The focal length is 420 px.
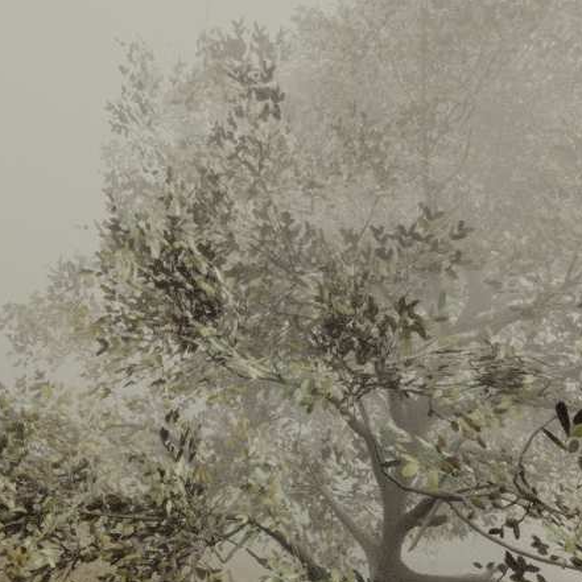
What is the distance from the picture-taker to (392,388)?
4544 millimetres

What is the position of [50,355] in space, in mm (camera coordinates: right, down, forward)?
(-6578, 1764, 11174)

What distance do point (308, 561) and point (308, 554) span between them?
0.08 m

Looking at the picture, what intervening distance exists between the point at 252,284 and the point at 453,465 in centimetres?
218

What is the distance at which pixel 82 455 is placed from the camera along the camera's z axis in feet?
17.0

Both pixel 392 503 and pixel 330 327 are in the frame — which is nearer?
pixel 330 327

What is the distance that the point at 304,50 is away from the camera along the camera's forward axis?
11.8 metres

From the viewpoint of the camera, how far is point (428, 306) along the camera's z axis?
31.3 ft

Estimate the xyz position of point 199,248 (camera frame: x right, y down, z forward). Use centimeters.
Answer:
(-96, -44, 434)

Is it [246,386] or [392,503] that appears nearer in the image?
[392,503]

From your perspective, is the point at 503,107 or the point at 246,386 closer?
the point at 503,107

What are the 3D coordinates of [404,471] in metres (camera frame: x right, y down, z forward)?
(0.80, 1.28, 3.04)

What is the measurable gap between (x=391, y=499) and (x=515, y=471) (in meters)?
3.69

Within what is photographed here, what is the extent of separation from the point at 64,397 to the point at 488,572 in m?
6.44

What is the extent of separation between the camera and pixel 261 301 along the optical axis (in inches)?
241

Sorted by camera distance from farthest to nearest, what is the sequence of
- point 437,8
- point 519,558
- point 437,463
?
point 437,463 → point 437,8 → point 519,558

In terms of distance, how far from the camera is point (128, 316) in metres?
4.13

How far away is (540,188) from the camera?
8.95m

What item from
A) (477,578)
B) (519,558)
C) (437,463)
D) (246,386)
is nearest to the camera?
(519,558)

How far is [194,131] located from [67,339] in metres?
9.09

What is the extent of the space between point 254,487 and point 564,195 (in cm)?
704

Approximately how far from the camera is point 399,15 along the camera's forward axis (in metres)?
10.9

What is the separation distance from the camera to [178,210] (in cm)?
457
